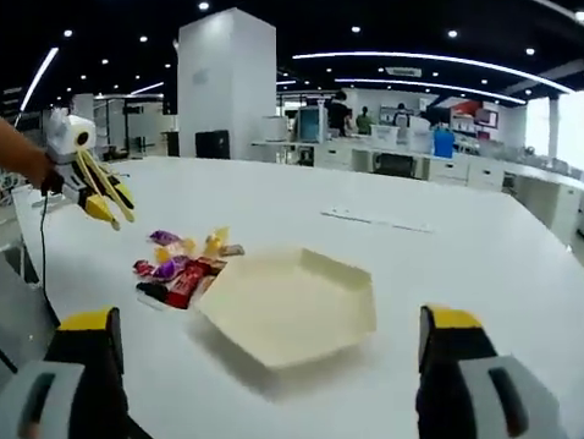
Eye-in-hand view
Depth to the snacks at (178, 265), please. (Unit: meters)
I'd say 0.364 m.
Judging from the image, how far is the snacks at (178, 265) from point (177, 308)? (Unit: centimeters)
That's roughly 8.7 cm.
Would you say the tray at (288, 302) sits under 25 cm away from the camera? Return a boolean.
False
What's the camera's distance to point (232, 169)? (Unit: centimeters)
Roughly 120.6 cm.
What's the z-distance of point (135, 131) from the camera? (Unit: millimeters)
It's roughly 5030 mm from the lens.
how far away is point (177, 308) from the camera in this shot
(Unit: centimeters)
It's about 29.5 cm away.
